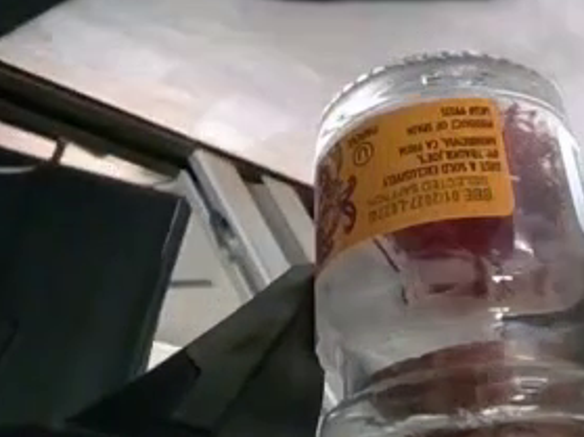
viewer distance to the orange label - 3 inches.
max dimension of the orange label - 1 inch.
